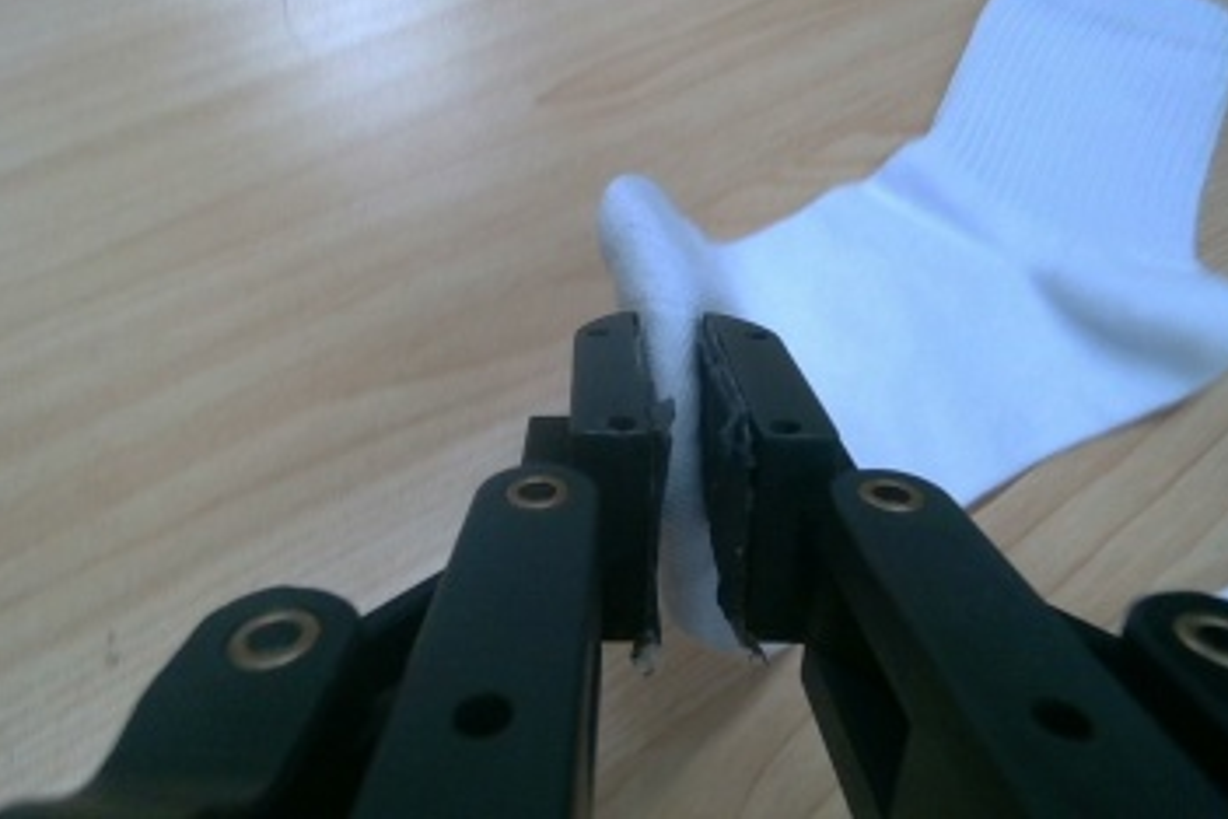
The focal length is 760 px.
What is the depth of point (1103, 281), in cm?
17.9
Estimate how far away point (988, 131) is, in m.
0.203
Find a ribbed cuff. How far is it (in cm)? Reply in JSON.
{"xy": [1089, 92], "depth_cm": 21.3}
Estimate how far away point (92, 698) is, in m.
0.135
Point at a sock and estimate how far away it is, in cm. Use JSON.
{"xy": [988, 295], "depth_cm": 18.0}
